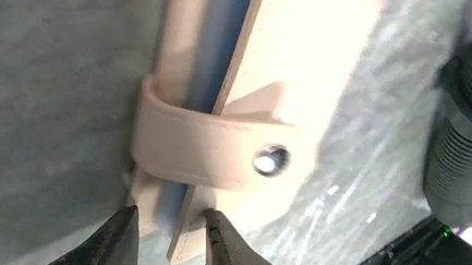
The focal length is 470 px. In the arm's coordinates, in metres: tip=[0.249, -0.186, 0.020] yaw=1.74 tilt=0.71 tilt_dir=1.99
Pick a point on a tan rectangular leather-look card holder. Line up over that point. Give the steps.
Tan rectangular leather-look card holder: at (238, 151)
Spot straight below the gripper: (171, 217)
Offset right in the picture ~ 0.010 m
Offset up in the picture ~ 0.034 m
Picture right, in the arm's axes = (cos(yaw), sin(yaw)) = (cos(1.74), sin(1.74)) = (-0.168, 0.986)
Picture up, in the arm's axes = (-sin(yaw), cos(yaw)) = (-0.986, -0.168)
Move = offset right * picture right + offset up * picture up = 0.010 * (-0.168, 0.986) + 0.034 * (-0.986, -0.168) = (-0.035, 0.004) m
New position = tip + move = (0.249, -0.186) + (-0.035, 0.004) = (0.214, -0.182) m
Distance to move = sqrt((-0.035)**2 + 0.004**2) = 0.035 m
Lined up before moving (within 0.02 m)? 0.035 >= 0.02, so no
